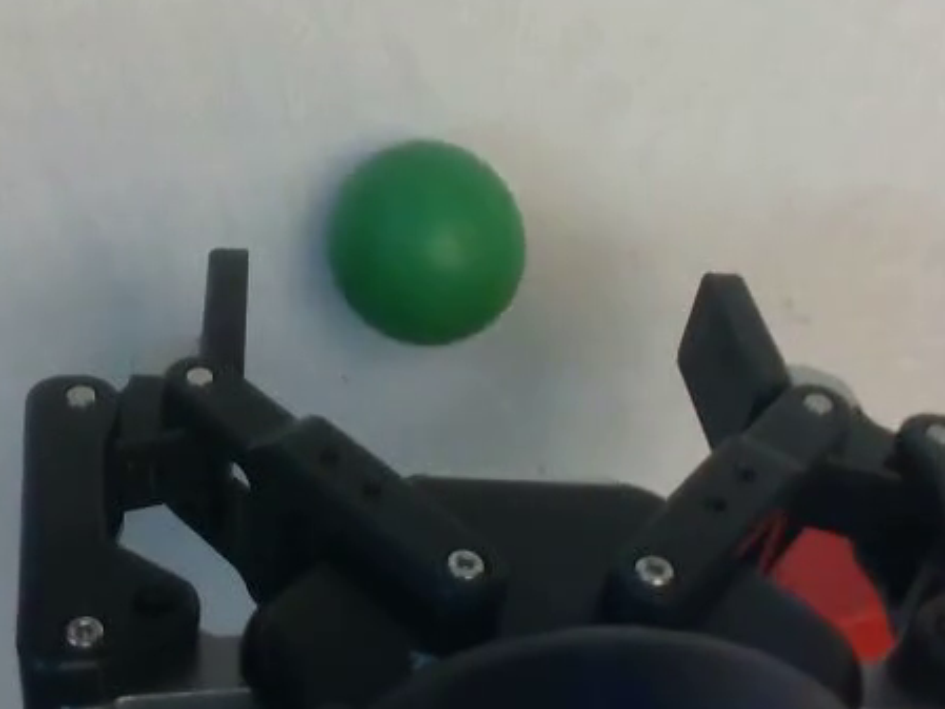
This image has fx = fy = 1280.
Operator: the green ball broader than 9 cm
Robot: nope
